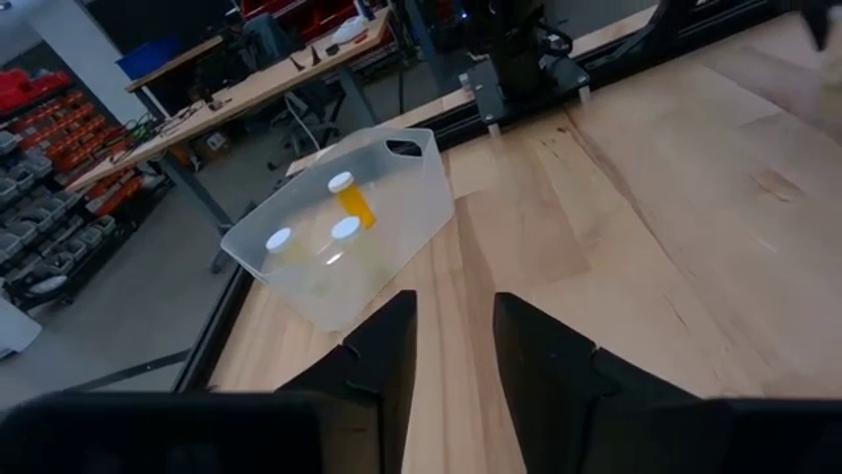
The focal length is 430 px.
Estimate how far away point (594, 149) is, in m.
0.401
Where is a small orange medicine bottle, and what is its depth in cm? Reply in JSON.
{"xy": [344, 186], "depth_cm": 41.3}
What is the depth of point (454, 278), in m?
0.348
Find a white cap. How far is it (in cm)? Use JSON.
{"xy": [346, 231], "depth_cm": 34.2}
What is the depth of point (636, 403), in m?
0.055
